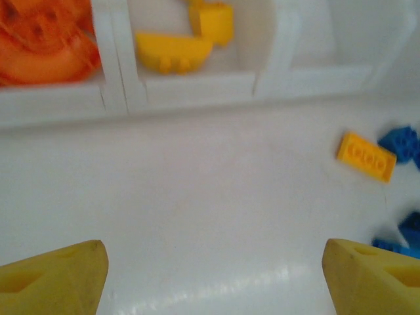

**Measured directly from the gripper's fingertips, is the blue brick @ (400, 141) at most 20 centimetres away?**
Nope.

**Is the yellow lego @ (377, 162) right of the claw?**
Yep.

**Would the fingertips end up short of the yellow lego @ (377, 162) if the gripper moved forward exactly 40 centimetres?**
Nope.

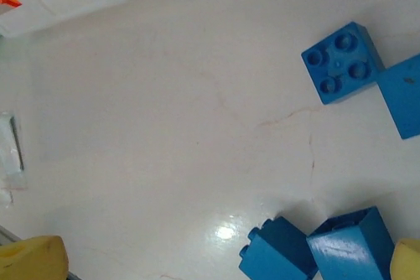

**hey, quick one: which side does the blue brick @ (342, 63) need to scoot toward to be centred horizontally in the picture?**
Left.

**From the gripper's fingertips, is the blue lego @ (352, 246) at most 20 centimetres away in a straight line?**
Yep.

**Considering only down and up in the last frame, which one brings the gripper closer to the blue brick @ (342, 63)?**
Up.

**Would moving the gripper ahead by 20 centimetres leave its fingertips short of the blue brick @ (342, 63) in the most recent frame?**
Nope.

